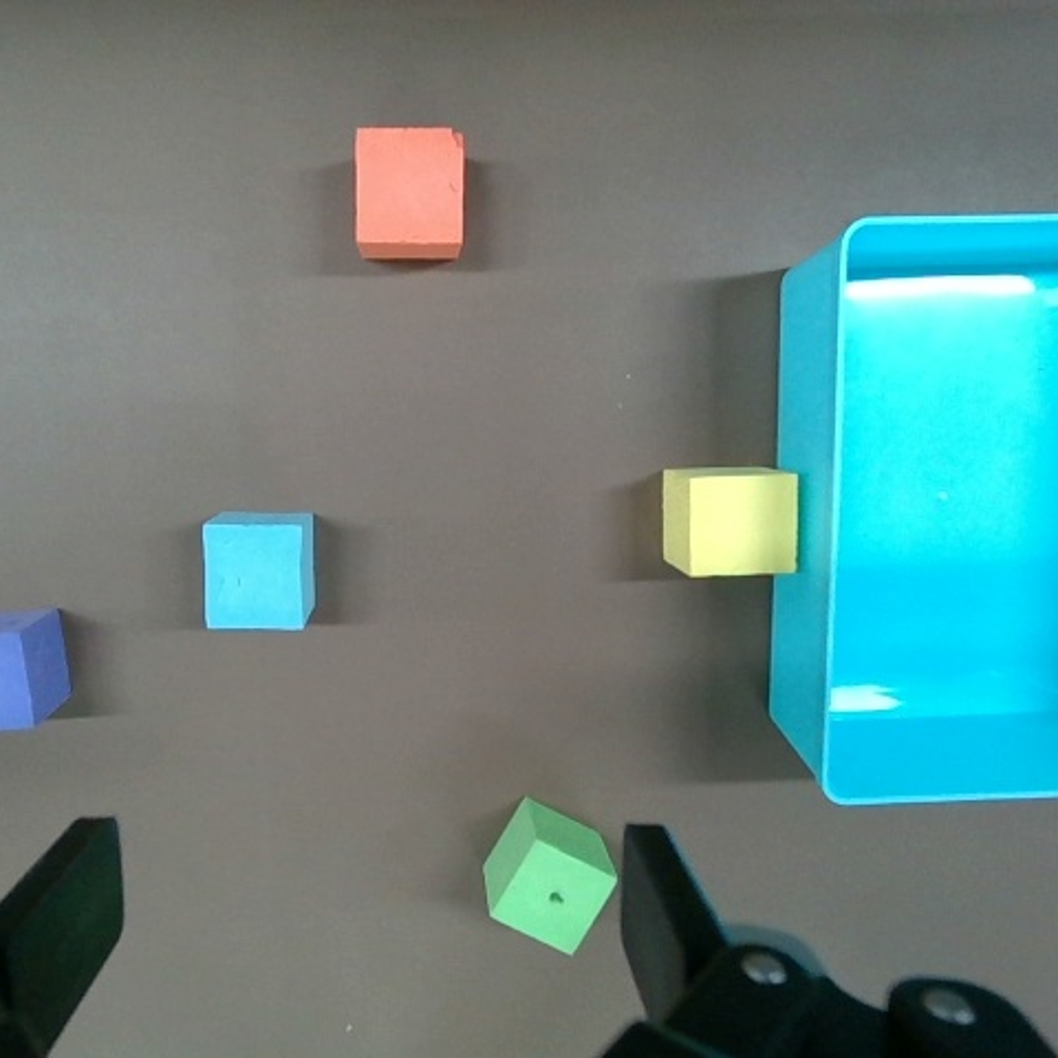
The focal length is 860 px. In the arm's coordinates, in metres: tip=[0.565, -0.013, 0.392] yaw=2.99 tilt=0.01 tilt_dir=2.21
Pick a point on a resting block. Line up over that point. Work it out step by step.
Resting block: at (549, 876)
Spot straight below the gripper: (410, 551)
Offset right in the image: about 0.086 m
Offset up in the image: about -0.198 m
Image right, in the arm's axes = (cos(yaw), sin(yaw)) = (cos(2.99), sin(2.99)) = (-0.989, 0.151)
Image up, in the arm's axes = (-sin(yaw), cos(yaw)) = (-0.151, -0.989)
Move = offset right * image right + offset up * image up = 0.086 * (-0.989, 0.151) + (-0.198) * (-0.151, -0.989) = (-0.055, 0.209) m
New position = tip + move = (0.565, -0.013) + (-0.055, 0.209) = (0.510, 0.196) m
Length of the move = sqrt((-0.055)^2 + 0.209^2) = 0.216 m
Lined up already (within 0.02 m)? 0.216 >= 0.02, so no
